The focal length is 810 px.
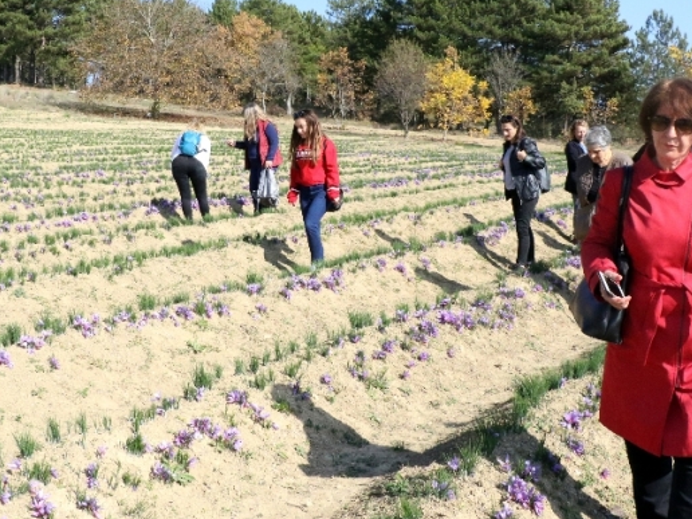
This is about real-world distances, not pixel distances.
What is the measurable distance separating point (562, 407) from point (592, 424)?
29 centimetres

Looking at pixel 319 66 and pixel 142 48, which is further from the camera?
pixel 319 66

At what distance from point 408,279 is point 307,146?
2440mm

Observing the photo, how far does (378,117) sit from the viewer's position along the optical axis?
7006 cm

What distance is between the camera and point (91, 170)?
19723mm

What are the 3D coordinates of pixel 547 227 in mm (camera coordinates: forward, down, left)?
(15365, -605, -3727)

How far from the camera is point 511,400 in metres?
7.01

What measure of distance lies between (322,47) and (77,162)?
180 ft

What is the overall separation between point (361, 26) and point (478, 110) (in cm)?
1576

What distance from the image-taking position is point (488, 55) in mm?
63732

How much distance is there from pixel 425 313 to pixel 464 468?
400 cm

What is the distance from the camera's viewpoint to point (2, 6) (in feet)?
198

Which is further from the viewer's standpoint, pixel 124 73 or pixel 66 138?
pixel 124 73

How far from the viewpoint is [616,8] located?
63.5 meters

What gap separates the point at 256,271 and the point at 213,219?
2855 millimetres

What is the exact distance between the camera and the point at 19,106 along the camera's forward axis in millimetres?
53401

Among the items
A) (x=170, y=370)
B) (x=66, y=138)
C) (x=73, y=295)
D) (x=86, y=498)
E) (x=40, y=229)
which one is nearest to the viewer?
(x=86, y=498)

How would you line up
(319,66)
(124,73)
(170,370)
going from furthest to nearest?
(319,66)
(124,73)
(170,370)

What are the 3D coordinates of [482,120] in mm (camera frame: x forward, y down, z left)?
(60019, -10230, -9909)

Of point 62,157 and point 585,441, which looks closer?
point 585,441

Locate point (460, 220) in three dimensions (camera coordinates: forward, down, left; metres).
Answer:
(15.05, -0.72, -2.09)

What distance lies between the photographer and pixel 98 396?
6657 millimetres

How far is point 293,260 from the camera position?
449 inches
